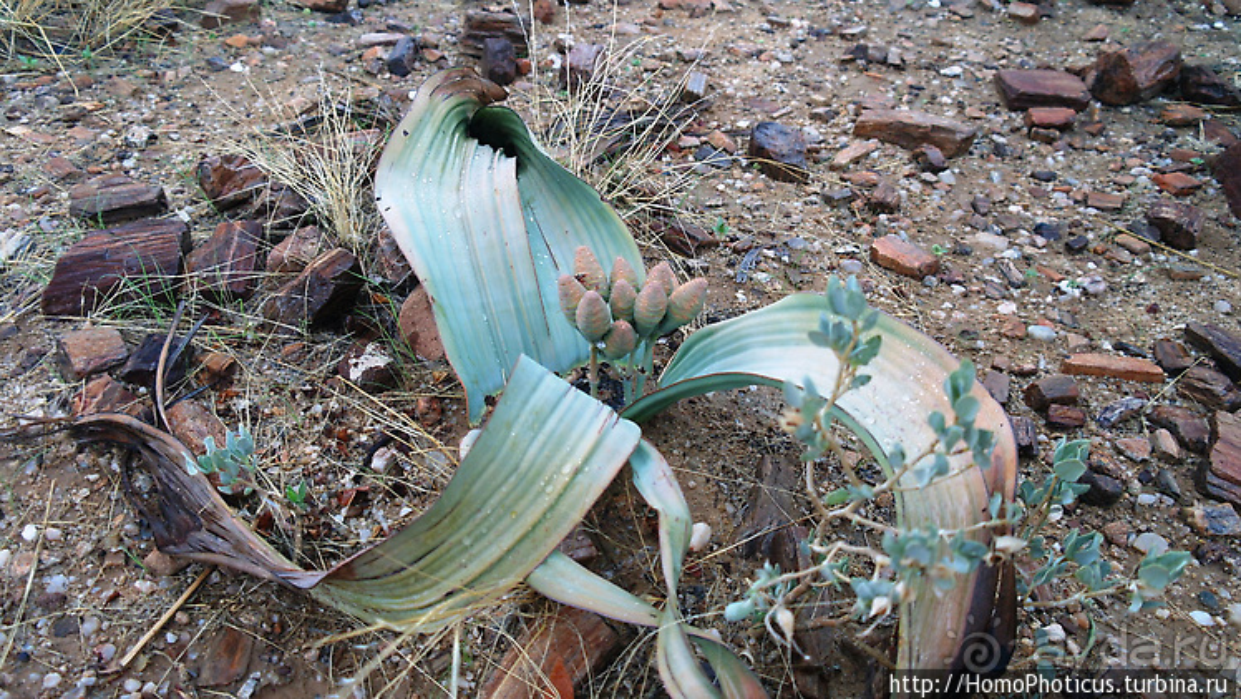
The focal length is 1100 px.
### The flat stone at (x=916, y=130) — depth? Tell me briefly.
1365 millimetres.

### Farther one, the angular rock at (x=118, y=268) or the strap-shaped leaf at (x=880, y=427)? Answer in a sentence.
The angular rock sits farther back.

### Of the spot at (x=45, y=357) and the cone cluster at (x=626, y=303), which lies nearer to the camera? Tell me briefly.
Looks like the cone cluster at (x=626, y=303).

